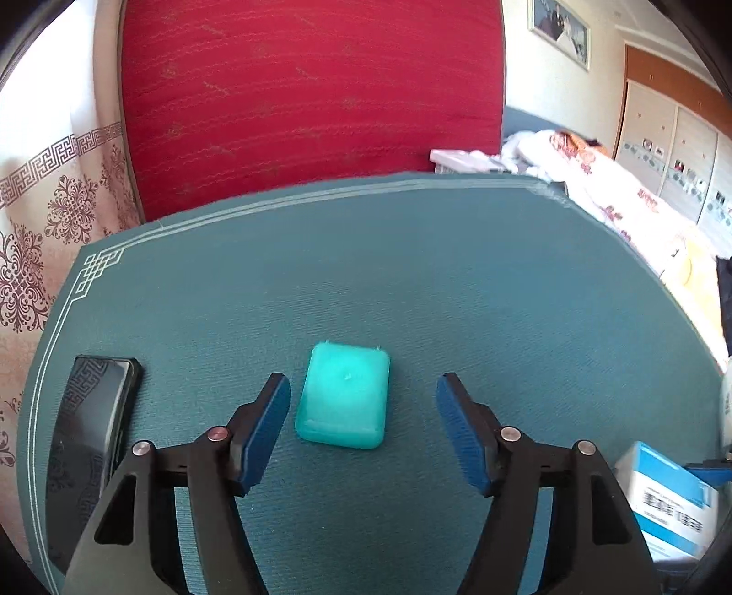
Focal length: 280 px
What's the distance to the surface at (506,137) from the camera position? Tell me briefly.
The surface at (506,137) sits about 131.1 cm away.
Give the depth of the teal table mat near (411,283) relative to the camera. Tell me briefly.
About 19.2 cm from the camera.
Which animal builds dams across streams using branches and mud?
Beavers build dams from branches and mud.
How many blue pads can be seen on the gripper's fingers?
There are two blue pads, one on each finger.
Depth of the turquoise plastic case near (344,398) from the viewer? Tell me briefly.
11.6 cm, roughly.
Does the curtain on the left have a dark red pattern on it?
Yes, it does.
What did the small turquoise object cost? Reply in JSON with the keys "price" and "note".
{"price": null, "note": "The photo can't show what it cost."}
